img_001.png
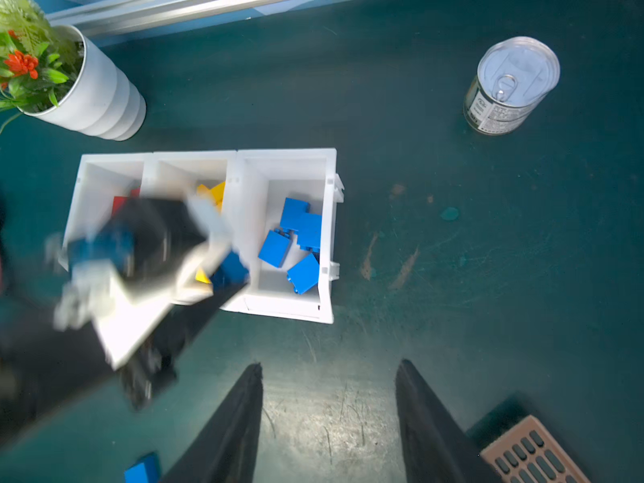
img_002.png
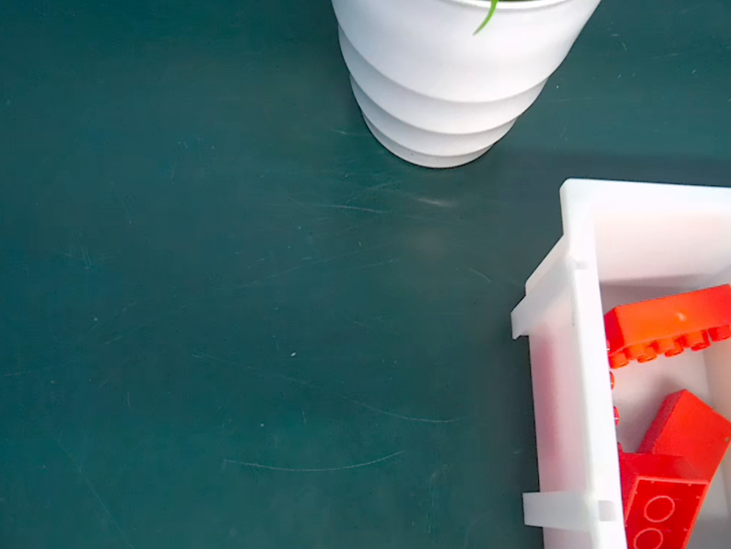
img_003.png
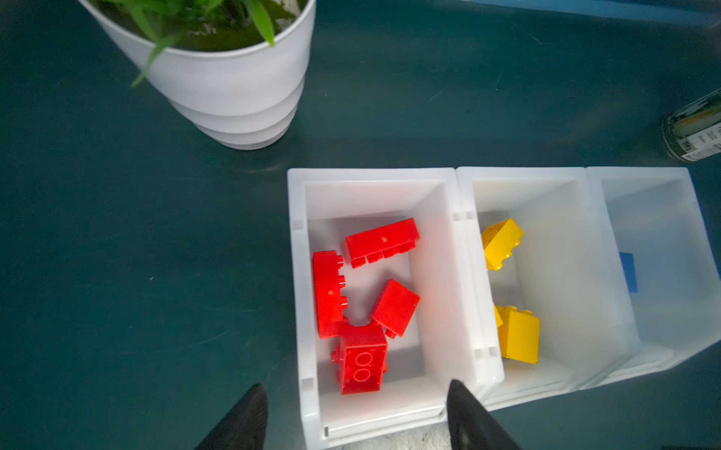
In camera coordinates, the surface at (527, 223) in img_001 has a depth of 12.2 inches.
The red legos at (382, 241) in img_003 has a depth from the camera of 8.5 inches.
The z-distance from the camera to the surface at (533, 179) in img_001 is 12.3 inches.
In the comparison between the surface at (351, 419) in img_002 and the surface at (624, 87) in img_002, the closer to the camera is the surface at (351, 419) in img_002.
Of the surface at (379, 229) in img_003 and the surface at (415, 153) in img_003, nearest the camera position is the surface at (379, 229) in img_003.
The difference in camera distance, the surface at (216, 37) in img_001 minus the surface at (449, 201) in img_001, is 4.4 inches.
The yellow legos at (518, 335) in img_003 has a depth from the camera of 8.7 inches.
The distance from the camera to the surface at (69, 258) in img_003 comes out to 7.8 inches.
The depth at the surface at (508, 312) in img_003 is 8.9 inches.
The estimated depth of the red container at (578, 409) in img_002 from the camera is 6.9 inches.
